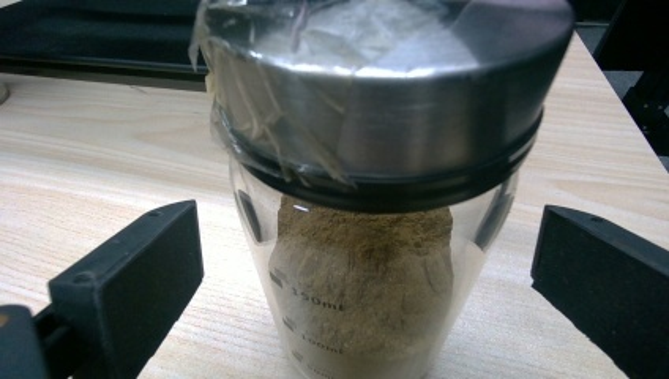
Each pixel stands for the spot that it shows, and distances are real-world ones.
Could you work out the distance between the point at (37, 93) and the point at (278, 345)?
0.309 meters
Is the point at (152, 153) nearer to the point the photo was taken from than the point at (37, 93)? (yes/no)
yes
Estimate how far from the lens the point at (278, 345) is.
0.141 meters
I'd like the distance from the camera to the point at (581, 218).
0.075 meters
Give me the range from the camera to the point at (360, 288).
0.069 meters
Please report the distance between the lens and the point at (611, 319).
0.068 meters
Determine the distance from the point at (117, 22) to the point at (152, 153).
0.221 meters
Estimate how far from the lens the point at (117, 22) is.
0.356 meters
